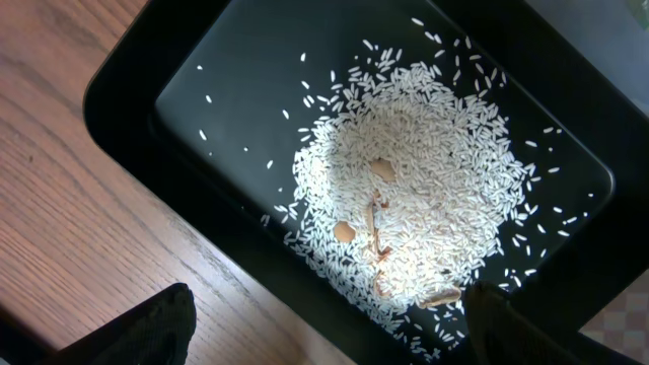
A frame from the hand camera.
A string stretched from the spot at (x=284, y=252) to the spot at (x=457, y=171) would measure 4.6 inches.
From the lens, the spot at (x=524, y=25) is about 6.1 inches away.
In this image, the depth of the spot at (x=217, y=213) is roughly 7.6 inches.
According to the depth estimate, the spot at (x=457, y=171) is 7.7 inches from the camera.
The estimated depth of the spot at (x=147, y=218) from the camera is 8.5 inches.
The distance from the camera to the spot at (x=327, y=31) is 7.5 inches.
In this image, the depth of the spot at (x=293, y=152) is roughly 7.9 inches.
